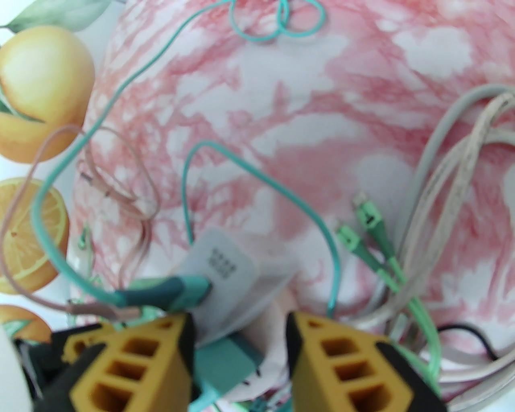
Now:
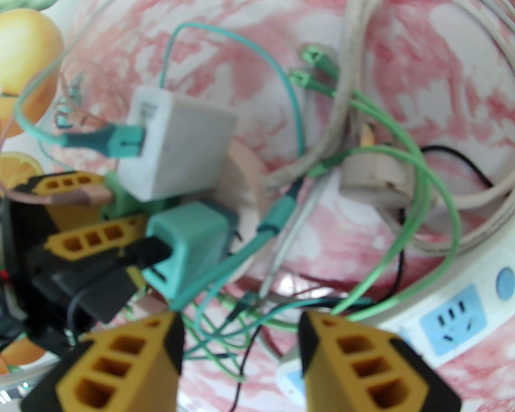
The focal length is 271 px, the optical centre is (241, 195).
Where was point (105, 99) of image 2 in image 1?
[133, 168]
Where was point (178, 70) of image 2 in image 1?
[214, 173]
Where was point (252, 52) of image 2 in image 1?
[301, 184]
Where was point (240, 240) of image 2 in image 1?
[259, 376]
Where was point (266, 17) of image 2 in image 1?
[323, 142]
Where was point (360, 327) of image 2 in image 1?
on the gripper
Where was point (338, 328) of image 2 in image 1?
on the gripper
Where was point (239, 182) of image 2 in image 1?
[266, 338]
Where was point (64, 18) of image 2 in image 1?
[98, 44]
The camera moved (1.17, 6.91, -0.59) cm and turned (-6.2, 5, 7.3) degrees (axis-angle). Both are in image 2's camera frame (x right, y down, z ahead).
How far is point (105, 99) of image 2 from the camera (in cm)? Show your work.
Match in image 1: (133, 168)
Lens distortion: too large to triangulate
Depth by eye: about 26.7 cm
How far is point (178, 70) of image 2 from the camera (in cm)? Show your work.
Match in image 1: (214, 173)
Lens distortion: too large to triangulate
Depth by eye: about 19.9 cm
